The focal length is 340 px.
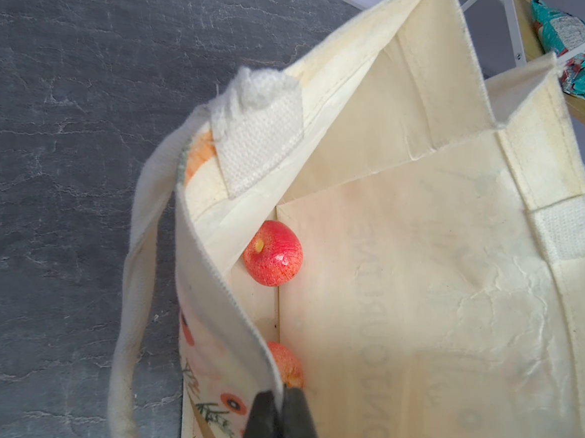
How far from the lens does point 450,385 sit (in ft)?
0.927

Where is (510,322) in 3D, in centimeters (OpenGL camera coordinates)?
(16.3, -7.3, -26.4)

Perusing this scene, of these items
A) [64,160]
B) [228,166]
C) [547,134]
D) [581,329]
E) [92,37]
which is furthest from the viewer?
[92,37]

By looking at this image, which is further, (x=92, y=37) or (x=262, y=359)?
(x=92, y=37)

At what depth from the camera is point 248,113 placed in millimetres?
108

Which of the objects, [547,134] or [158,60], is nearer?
[547,134]

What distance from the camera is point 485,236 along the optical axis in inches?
10.25

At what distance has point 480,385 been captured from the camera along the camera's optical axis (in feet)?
0.887

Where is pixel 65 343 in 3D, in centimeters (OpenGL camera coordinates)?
(-19.1, -9.8, -26.9)

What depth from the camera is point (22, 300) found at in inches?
10.35

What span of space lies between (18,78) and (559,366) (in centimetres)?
50.0

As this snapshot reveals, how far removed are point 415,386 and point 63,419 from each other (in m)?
0.291

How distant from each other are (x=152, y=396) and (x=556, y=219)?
33.3 centimetres

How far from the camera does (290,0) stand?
0.530m

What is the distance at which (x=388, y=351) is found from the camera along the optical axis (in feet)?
1.039

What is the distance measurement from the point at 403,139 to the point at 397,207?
0.377 ft

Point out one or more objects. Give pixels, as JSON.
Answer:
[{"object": "bag strap", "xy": [124, 340]}]

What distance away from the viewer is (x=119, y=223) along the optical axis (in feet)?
1.036
